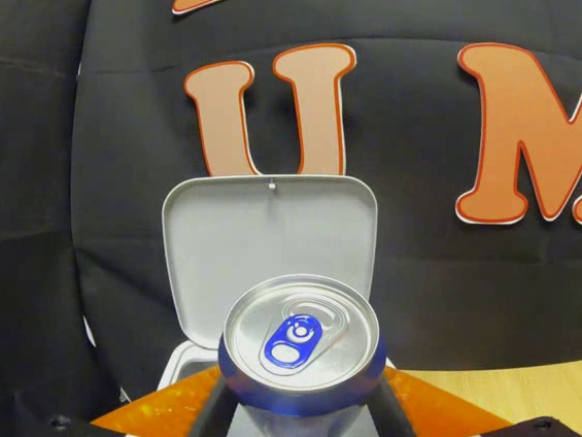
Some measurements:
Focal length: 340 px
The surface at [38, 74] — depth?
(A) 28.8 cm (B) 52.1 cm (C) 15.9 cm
B
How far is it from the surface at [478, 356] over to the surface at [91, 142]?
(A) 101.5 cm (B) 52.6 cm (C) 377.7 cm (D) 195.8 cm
A
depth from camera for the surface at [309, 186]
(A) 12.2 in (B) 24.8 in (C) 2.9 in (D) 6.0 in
A
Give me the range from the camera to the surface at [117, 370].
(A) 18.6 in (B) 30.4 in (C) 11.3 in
B
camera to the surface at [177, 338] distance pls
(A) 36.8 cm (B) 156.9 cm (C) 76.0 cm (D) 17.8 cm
C
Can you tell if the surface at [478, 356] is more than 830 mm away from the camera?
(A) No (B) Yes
A
